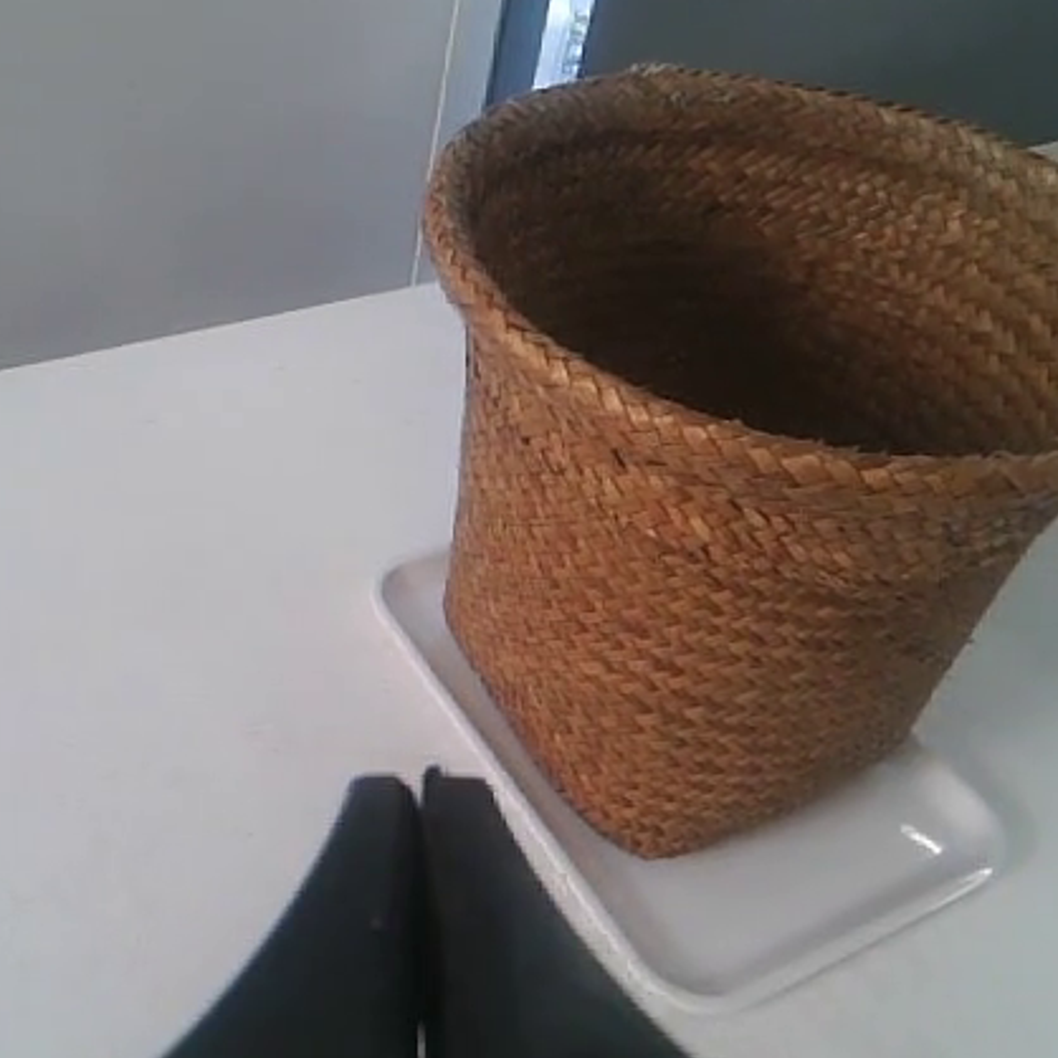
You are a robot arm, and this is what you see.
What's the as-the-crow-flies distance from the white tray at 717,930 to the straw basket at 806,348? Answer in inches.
The straw basket at 806,348 lies at a distance from the white tray at 717,930 of about 10.2 in.
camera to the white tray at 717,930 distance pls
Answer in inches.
The distance between the lens and the white tray at 717,930 is 19.0 in.
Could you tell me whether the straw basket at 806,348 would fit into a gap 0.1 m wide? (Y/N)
N
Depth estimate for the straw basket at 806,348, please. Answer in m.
The straw basket at 806,348 sits 0.568 m from the camera.
